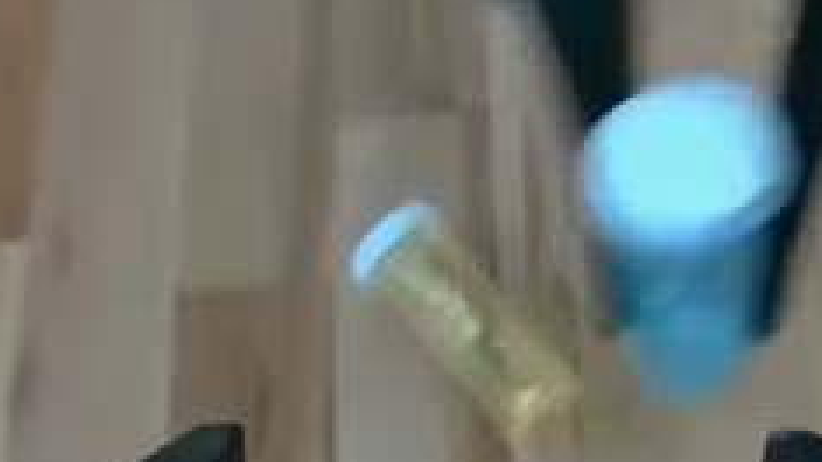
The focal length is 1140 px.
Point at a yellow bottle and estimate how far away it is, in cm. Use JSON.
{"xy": [411, 264], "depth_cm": 28.5}
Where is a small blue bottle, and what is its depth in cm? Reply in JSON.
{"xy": [690, 152], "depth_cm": 16.8}
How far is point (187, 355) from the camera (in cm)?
29.4
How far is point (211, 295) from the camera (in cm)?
30.1
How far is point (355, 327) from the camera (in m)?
0.293
